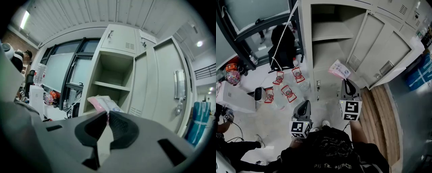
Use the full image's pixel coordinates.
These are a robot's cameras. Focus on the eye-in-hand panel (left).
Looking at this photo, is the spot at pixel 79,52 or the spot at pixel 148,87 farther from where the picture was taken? the spot at pixel 79,52
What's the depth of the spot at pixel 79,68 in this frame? 44.5 in
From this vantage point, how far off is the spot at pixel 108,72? 28.1 in
